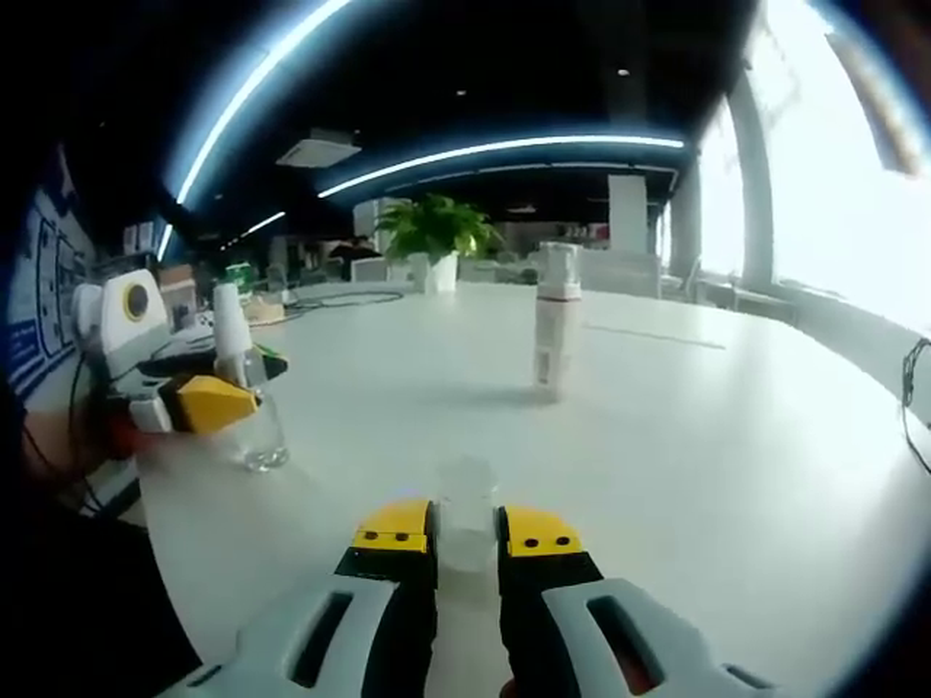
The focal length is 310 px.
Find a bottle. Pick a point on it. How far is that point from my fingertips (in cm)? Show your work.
Where the fingertips would meet: at (505, 485), depth ≈ 12.8 cm
Bottle: at (557, 290), depth ≈ 21.1 cm
Ahead = object depth - fingertip depth = 21.1 - 12.8 = 8.3 cm
Right of the fingertips ≈ 4.4 cm
Down from the fingertips ≈ -10.5 cm
Straight-line distance = sqrt(ahead^2 + right^2 + down^2) = sqrt(8.3^2 + 4.4^2 + (-10.5)^2) = 14.1 cm
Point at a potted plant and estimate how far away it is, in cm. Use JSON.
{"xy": [434, 229], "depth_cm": 80.0}
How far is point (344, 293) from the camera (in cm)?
105.2
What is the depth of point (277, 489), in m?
0.134
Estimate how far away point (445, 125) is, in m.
2.859
